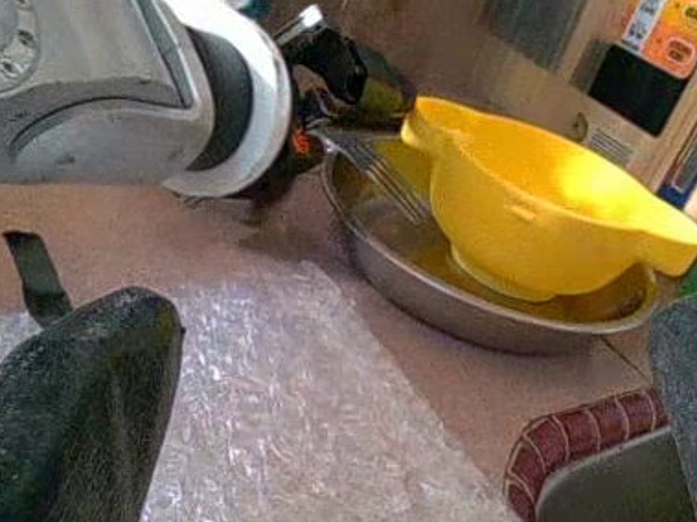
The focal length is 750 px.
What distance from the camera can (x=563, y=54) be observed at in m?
0.426

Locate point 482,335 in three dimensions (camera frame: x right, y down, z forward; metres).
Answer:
(0.052, 0.029, 0.287)

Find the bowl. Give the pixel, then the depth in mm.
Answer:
(541, 204), 294 mm

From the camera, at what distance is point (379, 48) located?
1.403 ft

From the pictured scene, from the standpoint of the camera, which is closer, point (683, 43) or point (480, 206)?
point (480, 206)

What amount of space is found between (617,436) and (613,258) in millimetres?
74

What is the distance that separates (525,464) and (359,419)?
7.0cm

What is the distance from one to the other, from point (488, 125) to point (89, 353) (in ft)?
1.046

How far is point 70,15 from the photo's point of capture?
7.55 inches

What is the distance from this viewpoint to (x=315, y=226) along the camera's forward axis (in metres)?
0.342

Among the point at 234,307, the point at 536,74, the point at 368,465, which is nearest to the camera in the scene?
the point at 368,465

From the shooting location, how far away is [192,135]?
23.2 cm

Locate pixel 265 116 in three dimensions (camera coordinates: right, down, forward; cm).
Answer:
(-2.8, -4.9, 25.2)

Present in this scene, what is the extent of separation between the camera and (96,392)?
0.072m

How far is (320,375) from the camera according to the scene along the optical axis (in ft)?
0.767

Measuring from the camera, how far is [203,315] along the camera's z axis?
0.244 m

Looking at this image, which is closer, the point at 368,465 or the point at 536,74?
the point at 368,465

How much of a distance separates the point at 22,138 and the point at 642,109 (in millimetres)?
331
